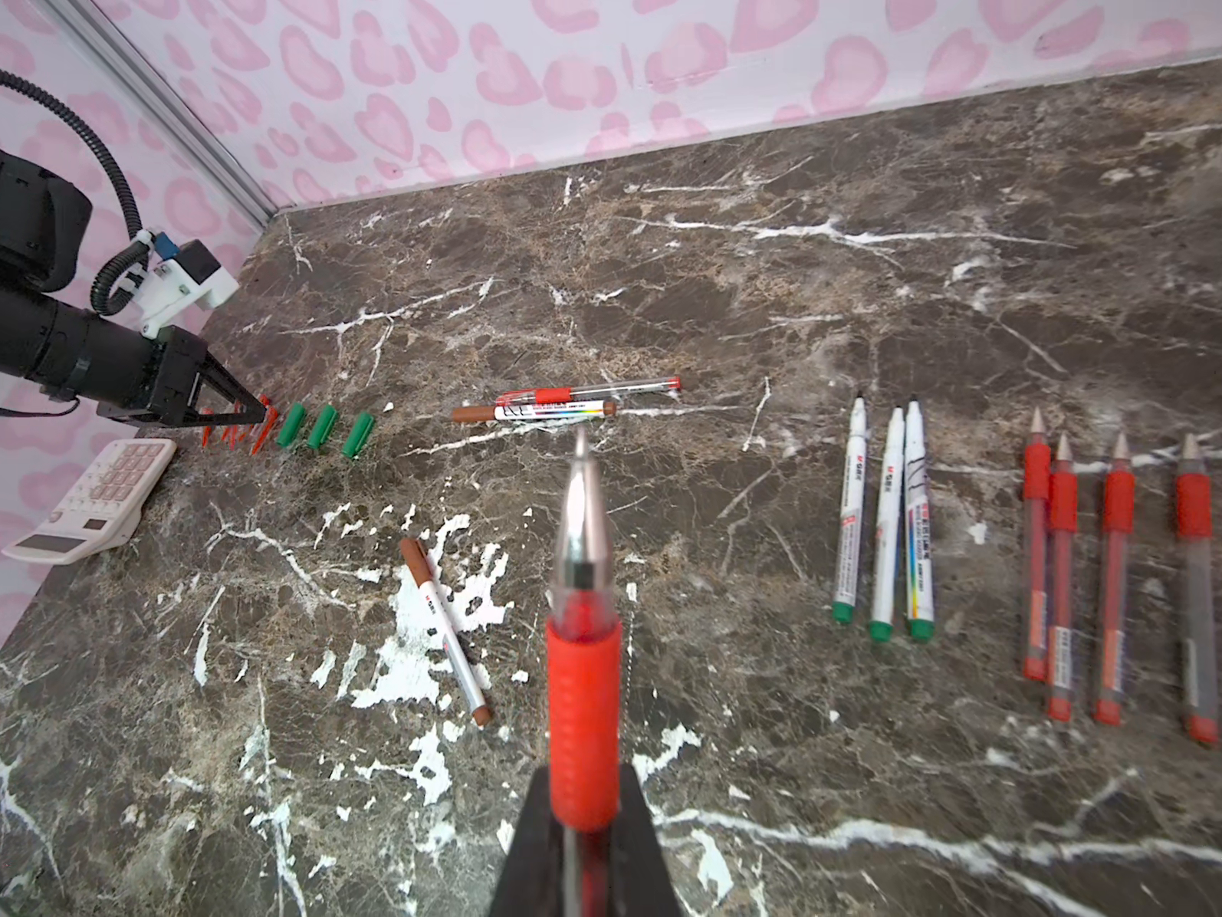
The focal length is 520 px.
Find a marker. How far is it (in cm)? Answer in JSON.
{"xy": [855, 468], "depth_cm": 29.8}
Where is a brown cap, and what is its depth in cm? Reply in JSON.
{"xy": [410, 547], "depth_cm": 38.3}
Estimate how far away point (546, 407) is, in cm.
39.9
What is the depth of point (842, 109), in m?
0.455
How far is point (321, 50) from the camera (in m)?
0.562
